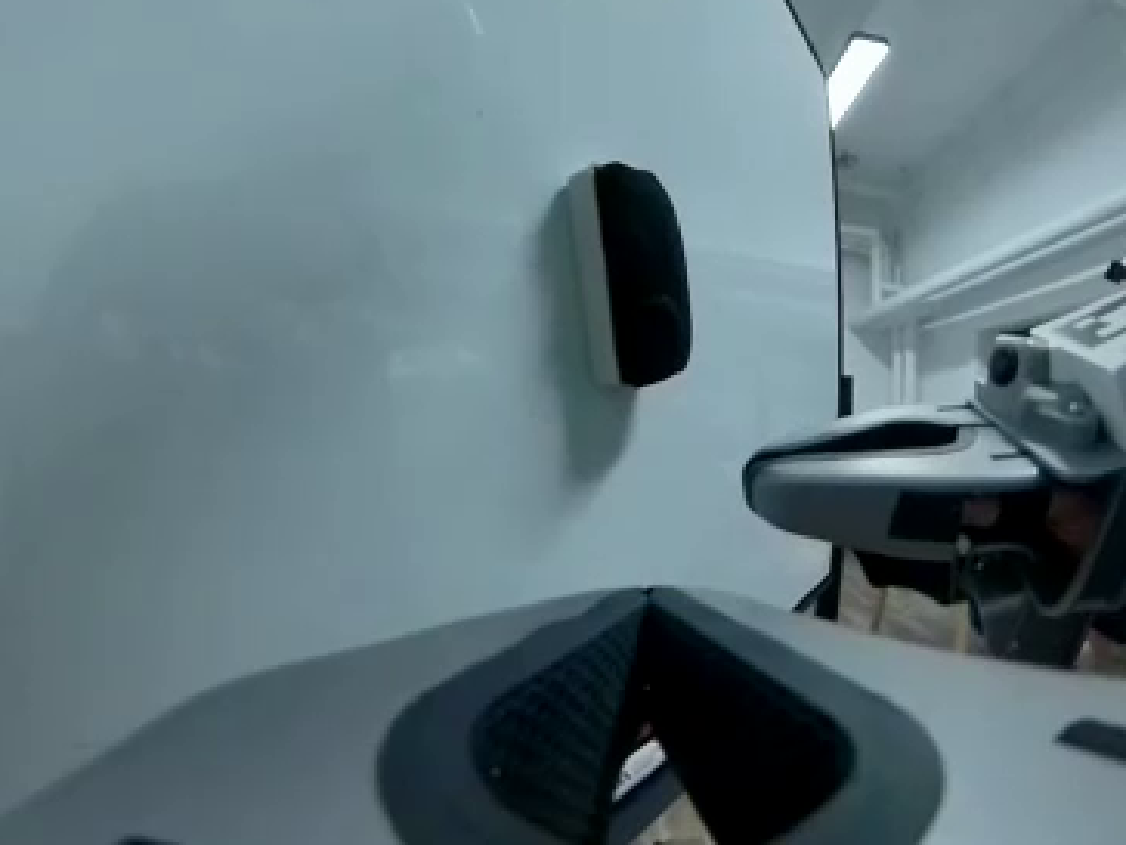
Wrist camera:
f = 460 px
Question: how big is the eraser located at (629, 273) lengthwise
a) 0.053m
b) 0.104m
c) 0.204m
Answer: b) 0.104m

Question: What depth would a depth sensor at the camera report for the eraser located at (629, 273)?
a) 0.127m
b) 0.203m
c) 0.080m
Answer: b) 0.203m

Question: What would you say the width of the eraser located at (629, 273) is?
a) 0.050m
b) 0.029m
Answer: a) 0.050m

